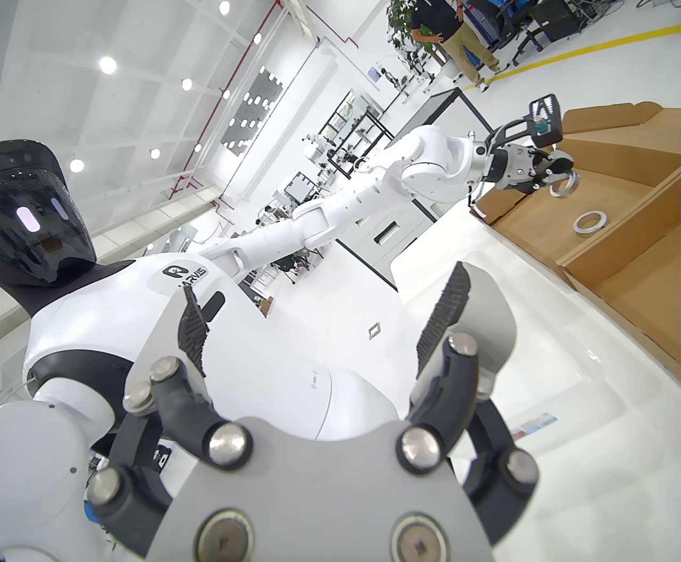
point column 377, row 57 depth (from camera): 474.4 centimeters.
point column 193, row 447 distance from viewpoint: 6.0 centimeters.
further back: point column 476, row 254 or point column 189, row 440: Point column 476, row 254.
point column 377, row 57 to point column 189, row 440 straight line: 644.3 centimeters.
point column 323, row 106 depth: 535.3 centimeters.
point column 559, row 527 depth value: 22.6 centimeters.
